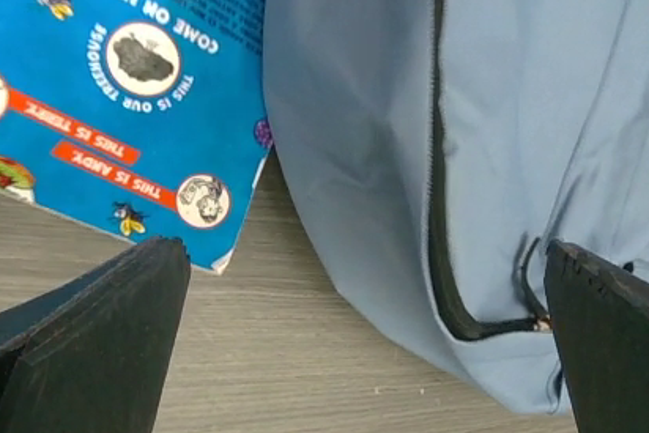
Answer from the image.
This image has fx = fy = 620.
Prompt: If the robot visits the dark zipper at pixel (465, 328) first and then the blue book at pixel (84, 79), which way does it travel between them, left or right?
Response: Left

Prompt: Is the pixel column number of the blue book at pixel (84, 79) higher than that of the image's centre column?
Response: No

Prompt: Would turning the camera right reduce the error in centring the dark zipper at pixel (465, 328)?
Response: Yes

